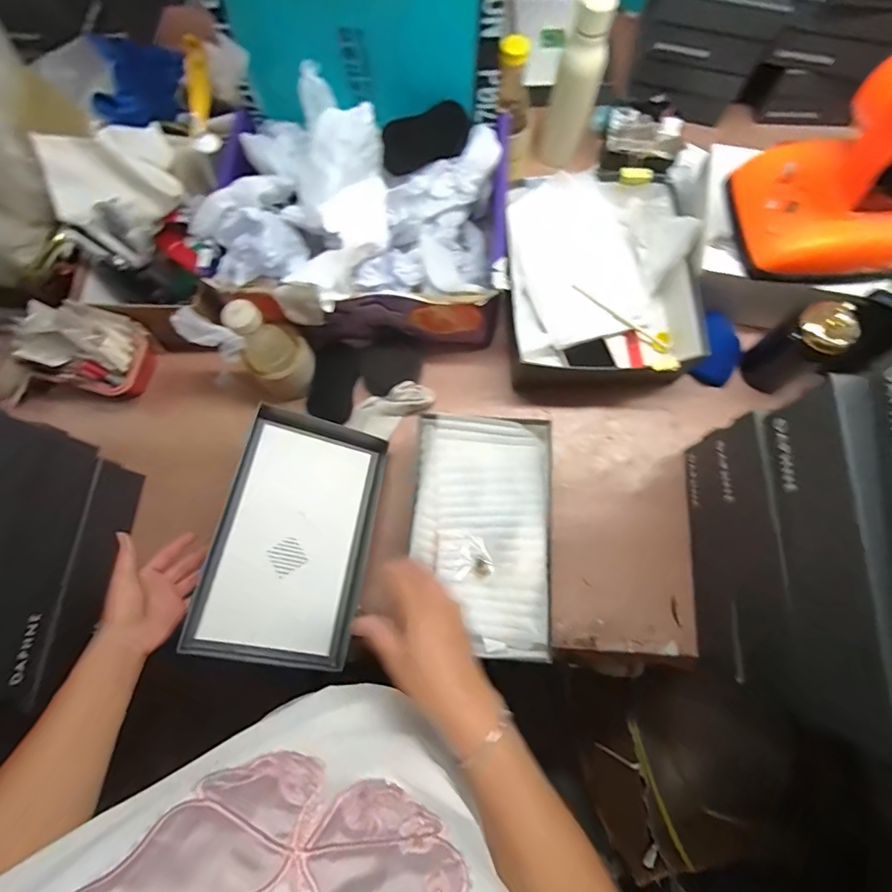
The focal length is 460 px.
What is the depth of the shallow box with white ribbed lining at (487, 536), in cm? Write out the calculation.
Opposite edges: (481, 417), (481, 658)
Physical span ≈ 30.0 cm
Apparent span = 658 - 417 = 241 px
Distance = focal length · physical span / apparent span = 460 · 30.0 / 241 = 57.3 cm
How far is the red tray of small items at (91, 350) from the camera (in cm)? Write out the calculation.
Opposite edges: (13, 327), (154, 365)
Physical span ≈ 21.6 cm
Apparent span = √((154 - 13)² + (365 - 327)²) = 146 px
Distance = focal length · physical span / apparent span = 460 · 21.6 / 146 = 68.1 cm
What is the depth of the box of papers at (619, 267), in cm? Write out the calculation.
Opposite edges: (590, 173), (590, 383)
Physical span ≈ 31.9 cm
Apparent span = 383 - 173 = 210 px
Distance = focal length · physical span / apparent span = 460 · 31.9 / 210 = 69.9 cm
